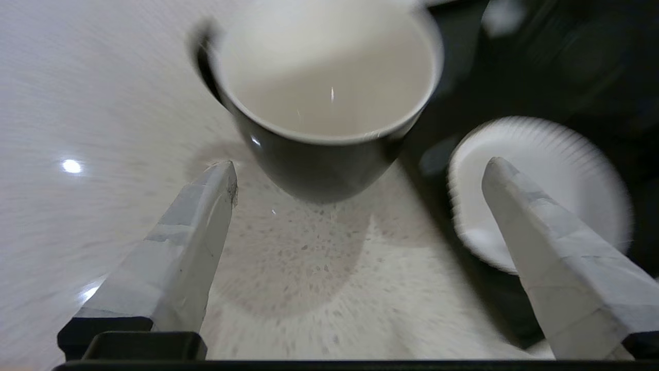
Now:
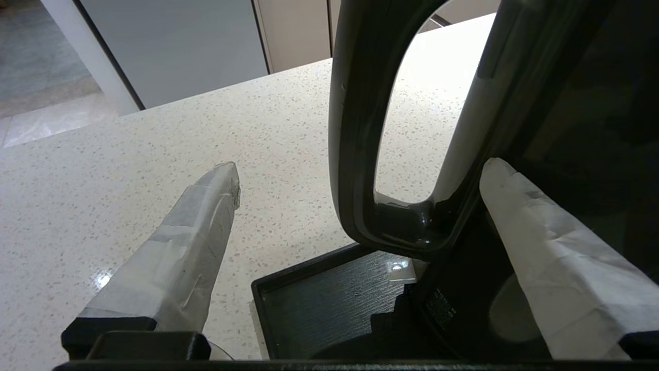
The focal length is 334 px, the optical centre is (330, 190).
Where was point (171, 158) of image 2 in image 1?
out of view
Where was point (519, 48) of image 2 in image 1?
moved
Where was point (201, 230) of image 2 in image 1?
on the gripper
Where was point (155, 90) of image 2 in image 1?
out of view
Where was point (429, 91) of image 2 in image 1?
out of view
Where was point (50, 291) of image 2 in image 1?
[96, 50]
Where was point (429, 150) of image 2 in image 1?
out of view
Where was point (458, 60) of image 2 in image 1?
out of view
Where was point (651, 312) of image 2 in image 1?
on the gripper
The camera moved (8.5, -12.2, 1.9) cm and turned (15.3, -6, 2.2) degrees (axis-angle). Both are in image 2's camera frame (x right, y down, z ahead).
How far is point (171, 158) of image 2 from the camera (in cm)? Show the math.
Same point in image 1: out of view, so can't triangulate
Estimated depth ~ 40.0 cm
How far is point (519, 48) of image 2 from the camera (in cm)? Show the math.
Same point in image 1: it moved, so can't triangulate
Estimated depth ~ 9.2 cm
